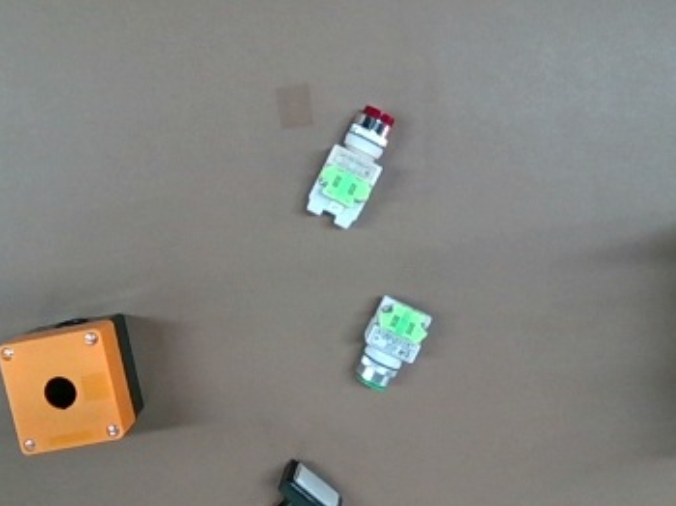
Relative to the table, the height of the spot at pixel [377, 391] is 0 inches.
